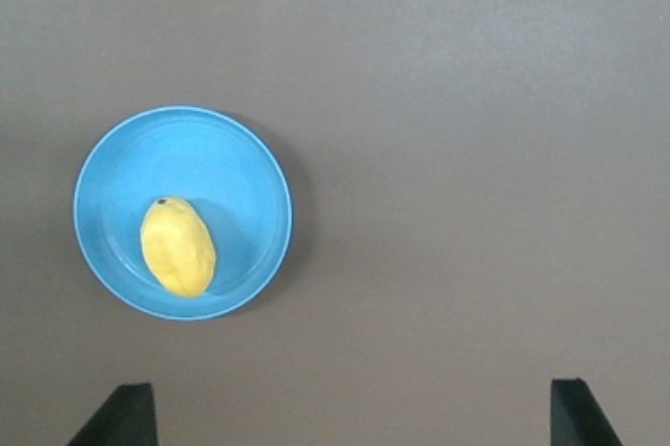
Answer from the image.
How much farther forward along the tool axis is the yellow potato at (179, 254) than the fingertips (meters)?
Estimated 0.40 m.

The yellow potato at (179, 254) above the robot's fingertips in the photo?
Yes.

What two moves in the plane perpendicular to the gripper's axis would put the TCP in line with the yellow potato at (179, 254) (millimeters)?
You'd move 171 mm to the left and 77 mm down.

